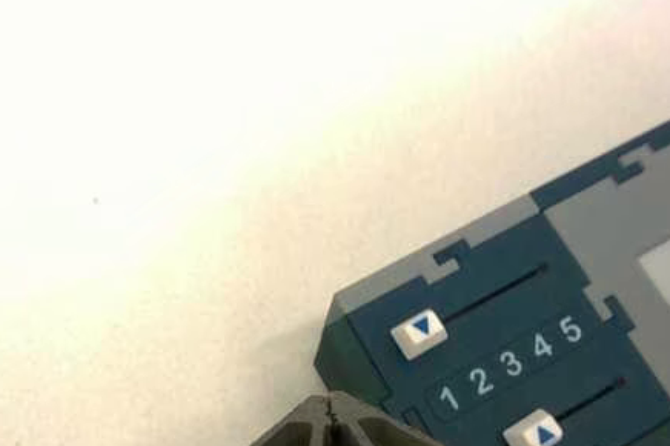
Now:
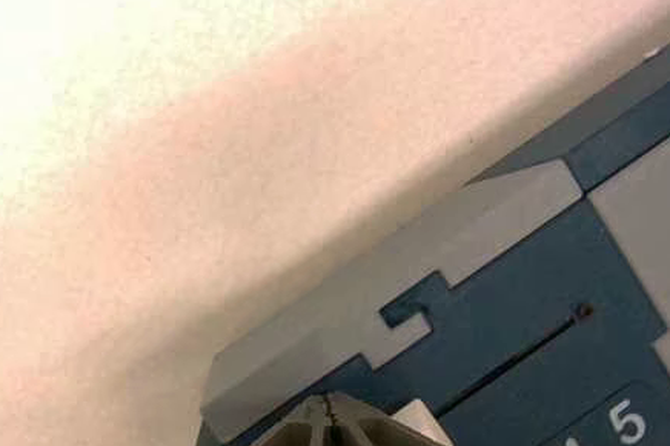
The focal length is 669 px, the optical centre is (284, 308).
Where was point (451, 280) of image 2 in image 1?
[470, 244]
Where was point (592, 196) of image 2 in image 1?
[545, 212]
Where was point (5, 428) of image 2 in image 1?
[176, 373]
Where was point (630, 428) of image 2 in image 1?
[572, 332]
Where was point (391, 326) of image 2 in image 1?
[438, 264]
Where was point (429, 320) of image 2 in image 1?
[459, 263]
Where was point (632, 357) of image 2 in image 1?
[571, 294]
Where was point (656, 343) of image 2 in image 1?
[585, 289]
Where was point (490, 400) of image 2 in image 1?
[492, 307]
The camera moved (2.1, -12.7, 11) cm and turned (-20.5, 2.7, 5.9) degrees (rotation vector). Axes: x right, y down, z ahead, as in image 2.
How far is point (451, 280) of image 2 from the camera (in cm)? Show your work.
Match in image 1: (470, 244)
Lens distortion: small
Without the rotation = (470, 244) rotated by (20.5, -2.7, -5.9) degrees = (433, -35)
Shift in y = -35 - 280 = -315 px
Pixels from centre = -35 - 308 = -343 px
Depth = (focal length × move down - pixels from centre × move ahead) / shift = (669 × (-12.7) - (-343) × 11) / (-315) = (-8496.3 - (-3773)) / (-315) = -4723.3 / (-315) = 15.0 cm
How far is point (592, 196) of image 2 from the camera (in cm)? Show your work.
Match in image 1: (545, 212)
Lens distortion: small
Without the rotation = (545, 212) rotated by (20.5, -2.7, -5.9) degrees = (516, -83)
Shift in y = -83 - 196 = -279 px
Pixels from centre = -83 - 308 = -391 px
Depth = (focal length × move down - pixels from centre × move ahead) / shift = (669 × (-12.7) - (-391) × 11) / (-279) = (-8496.3 - (-4301)) / (-279) = -4195.3 / (-279) = 15.0 cm
